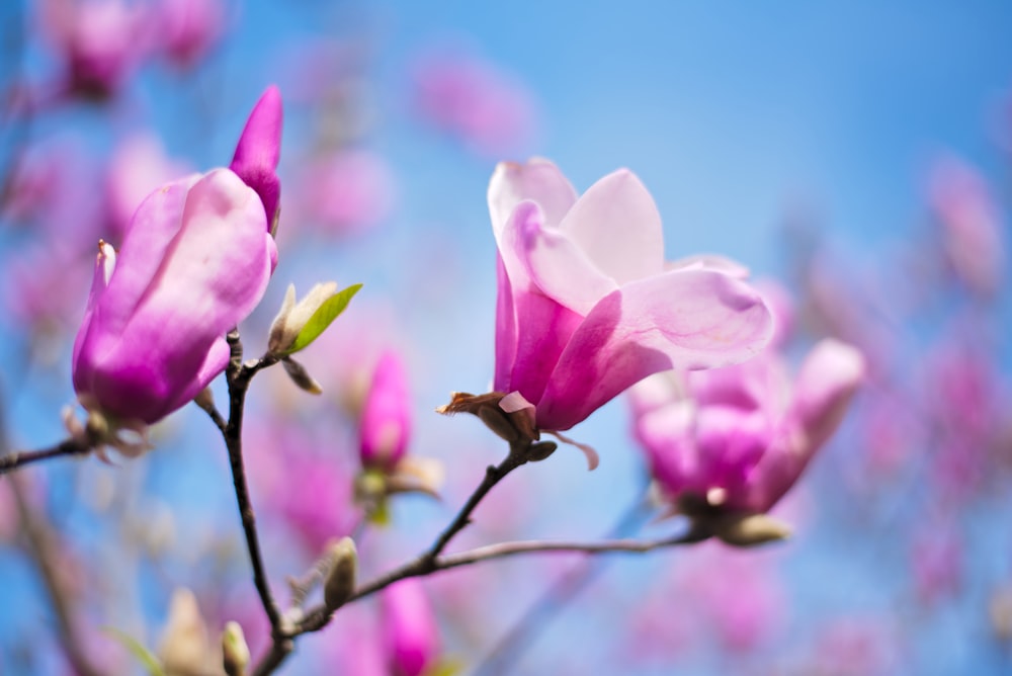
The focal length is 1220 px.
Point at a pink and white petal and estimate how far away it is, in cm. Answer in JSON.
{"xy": [653, 339], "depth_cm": 29.2}
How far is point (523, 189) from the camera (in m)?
0.318
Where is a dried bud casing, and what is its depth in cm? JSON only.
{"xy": [750, 529], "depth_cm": 36.1}
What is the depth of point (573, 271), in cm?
27.7
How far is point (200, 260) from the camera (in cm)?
26.5
